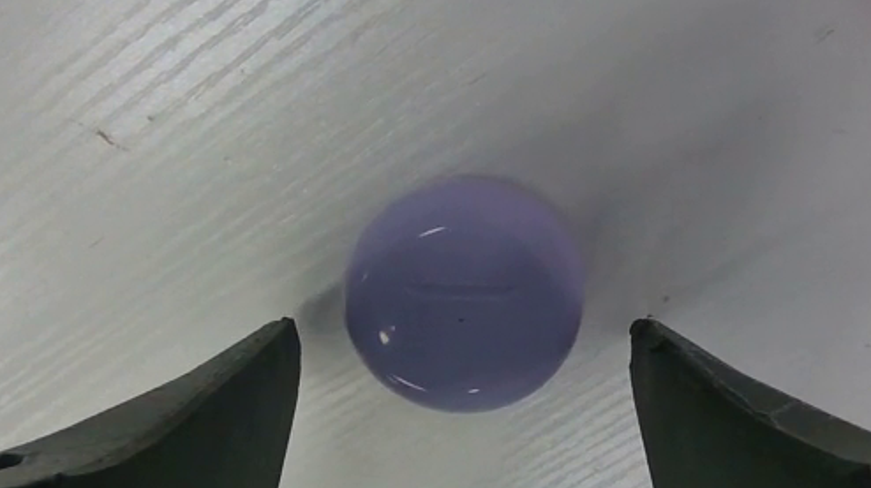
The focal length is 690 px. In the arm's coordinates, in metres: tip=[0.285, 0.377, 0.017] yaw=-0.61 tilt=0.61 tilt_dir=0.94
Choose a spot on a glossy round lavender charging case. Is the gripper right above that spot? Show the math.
Glossy round lavender charging case: pixel (466, 272)
Where the gripper would land: (464, 333)
Offset right in the image ~ 0.001 m
Offset up in the image ~ 0.018 m
Image right, in the arm's axes = (cos(yaw), sin(yaw)) = (cos(-0.61), sin(-0.61)) = (0.820, -0.573)
Image up, in the arm's axes = (-sin(yaw), cos(yaw)) = (0.573, 0.820)
Move = offset right * image right + offset up * image up = 0.001 * (0.820, -0.573) + 0.018 * (0.573, 0.820) = (0.011, 0.014) m
Goal = tip + move = (0.285, 0.377) + (0.011, 0.014) = (0.296, 0.391) m
Distance to move = sqrt(0.011**2 + 0.014**2) = 0.018 m
Lined up (within 0.02 m)? 0.018 < 0.02, so yes
